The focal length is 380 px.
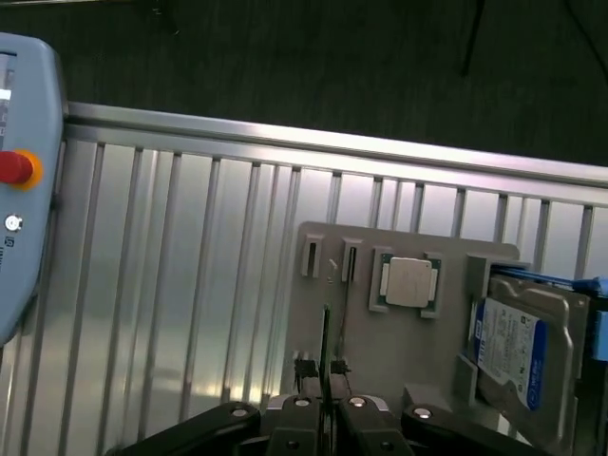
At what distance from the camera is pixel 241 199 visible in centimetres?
36.5

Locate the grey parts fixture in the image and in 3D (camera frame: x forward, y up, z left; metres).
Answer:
[380,346], at (0.347, -0.106, -0.072)

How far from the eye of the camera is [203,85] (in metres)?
1.181

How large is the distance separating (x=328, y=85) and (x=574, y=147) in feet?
2.579

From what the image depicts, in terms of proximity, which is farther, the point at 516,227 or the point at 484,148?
the point at 484,148

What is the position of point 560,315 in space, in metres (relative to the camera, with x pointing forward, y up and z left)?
(0.219, -0.049, -0.152)

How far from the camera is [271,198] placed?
366mm

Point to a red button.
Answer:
(17, 166)

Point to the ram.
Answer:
(324, 333)

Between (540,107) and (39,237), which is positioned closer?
(39,237)

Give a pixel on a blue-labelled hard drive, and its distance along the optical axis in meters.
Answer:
(518, 346), 0.257 meters

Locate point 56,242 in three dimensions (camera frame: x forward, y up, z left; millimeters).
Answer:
(370, -10, 247)

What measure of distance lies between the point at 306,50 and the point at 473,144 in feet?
1.973

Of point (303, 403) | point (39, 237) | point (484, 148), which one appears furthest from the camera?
point (484, 148)

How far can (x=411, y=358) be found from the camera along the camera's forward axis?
13.64 inches

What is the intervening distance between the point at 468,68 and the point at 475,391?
1137 millimetres

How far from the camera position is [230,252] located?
14.37 inches

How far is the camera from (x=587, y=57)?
1.158 metres

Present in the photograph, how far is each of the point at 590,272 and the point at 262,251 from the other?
31.2 cm

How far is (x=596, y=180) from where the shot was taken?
0.347m

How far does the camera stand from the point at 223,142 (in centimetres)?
36.6

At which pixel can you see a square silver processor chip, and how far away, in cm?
(409, 282), 33.5 cm
